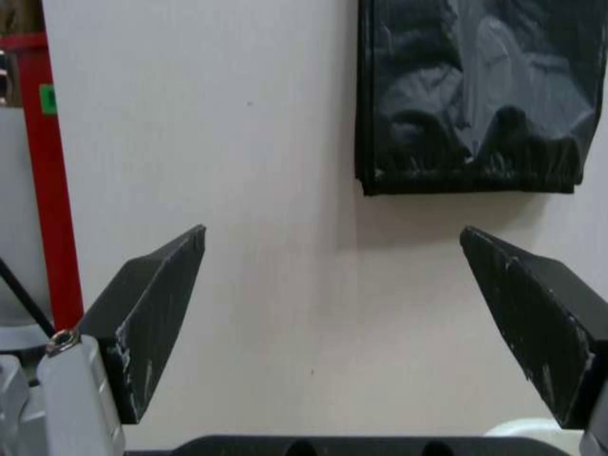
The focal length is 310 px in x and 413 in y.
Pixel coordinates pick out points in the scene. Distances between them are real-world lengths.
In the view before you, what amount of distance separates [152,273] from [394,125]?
333 millimetres

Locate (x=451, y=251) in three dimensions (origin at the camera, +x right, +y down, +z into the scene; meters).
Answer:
(0.228, 0.028, 0.485)

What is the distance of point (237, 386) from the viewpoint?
1.686ft

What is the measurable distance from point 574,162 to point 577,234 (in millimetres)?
138

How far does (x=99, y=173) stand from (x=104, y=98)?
8.1cm

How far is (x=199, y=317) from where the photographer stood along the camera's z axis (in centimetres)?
49.1

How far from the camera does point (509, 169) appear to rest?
383 millimetres

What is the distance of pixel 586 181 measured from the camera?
1.550 ft

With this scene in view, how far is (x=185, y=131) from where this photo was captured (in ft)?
1.45

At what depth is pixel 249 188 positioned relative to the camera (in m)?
0.46

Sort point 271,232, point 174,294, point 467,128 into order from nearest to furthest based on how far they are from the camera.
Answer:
1. point 174,294
2. point 467,128
3. point 271,232

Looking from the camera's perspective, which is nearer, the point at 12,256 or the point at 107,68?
the point at 107,68

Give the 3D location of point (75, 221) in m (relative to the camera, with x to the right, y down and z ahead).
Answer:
(-0.346, -0.007, 0.461)

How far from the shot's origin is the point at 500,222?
1.573 ft

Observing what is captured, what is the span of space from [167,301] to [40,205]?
2.285 ft

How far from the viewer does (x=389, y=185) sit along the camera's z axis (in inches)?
14.64

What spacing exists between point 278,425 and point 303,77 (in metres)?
0.42

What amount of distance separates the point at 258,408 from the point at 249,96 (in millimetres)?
378

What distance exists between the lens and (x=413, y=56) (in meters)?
0.36

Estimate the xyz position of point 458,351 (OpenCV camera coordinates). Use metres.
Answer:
(0.255, 0.156, 0.517)

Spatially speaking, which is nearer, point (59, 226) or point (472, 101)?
point (472, 101)

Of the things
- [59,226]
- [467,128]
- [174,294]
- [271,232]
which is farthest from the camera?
[59,226]
